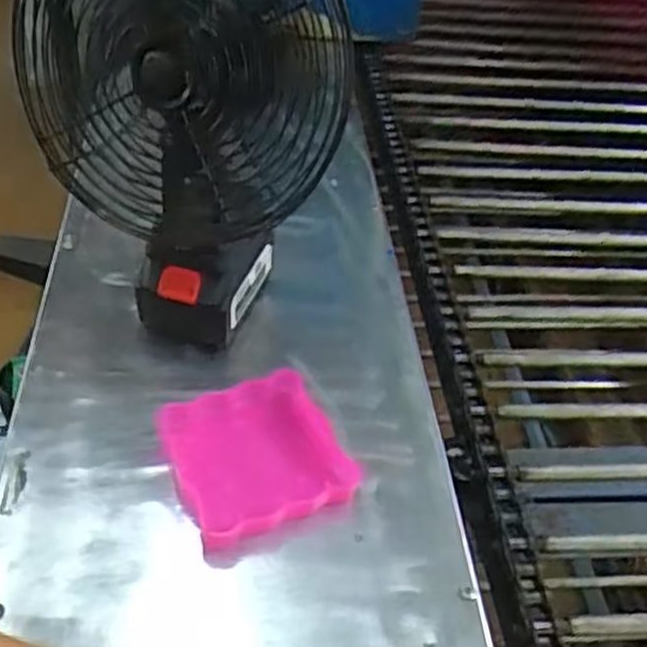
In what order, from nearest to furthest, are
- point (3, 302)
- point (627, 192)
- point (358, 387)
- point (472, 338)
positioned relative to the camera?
1. point (358, 387)
2. point (472, 338)
3. point (627, 192)
4. point (3, 302)

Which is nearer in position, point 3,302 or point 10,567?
point 10,567

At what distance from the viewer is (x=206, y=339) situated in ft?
1.896

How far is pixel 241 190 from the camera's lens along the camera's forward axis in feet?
1.647

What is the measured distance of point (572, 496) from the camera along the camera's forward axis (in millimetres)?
616

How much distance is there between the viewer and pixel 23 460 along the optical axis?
1.612 feet

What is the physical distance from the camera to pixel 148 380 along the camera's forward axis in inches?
21.82

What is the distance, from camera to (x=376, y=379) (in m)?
0.572

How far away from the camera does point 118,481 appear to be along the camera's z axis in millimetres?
489

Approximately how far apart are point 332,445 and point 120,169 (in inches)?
9.03

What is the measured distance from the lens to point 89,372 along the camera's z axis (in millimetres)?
556

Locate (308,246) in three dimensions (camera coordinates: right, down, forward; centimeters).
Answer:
(-1.4, -6.9, 68.7)

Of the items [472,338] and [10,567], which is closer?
[10,567]

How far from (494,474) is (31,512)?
0.312 meters

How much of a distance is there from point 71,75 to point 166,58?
0.189 meters

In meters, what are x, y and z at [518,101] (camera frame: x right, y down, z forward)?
(0.252, -0.287, 0.997)

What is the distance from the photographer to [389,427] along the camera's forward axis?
0.541 metres

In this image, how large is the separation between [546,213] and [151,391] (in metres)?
0.470

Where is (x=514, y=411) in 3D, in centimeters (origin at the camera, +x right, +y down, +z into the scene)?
(14.7, 6.8, 59.2)

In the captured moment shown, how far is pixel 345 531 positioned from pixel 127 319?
24.6cm

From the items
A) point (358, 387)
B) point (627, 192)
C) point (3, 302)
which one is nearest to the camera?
point (358, 387)

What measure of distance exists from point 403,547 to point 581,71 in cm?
86.6

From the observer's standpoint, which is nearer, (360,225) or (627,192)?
(360,225)
